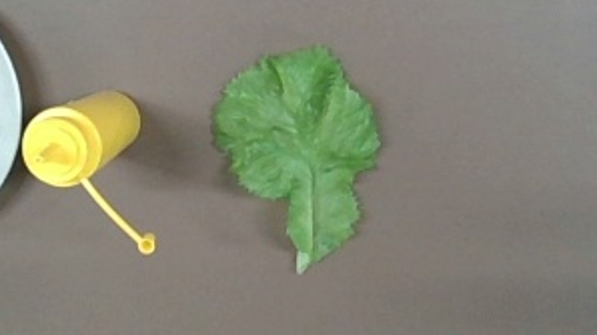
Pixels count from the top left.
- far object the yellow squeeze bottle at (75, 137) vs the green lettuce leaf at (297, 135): the green lettuce leaf
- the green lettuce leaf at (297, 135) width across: 11.0cm
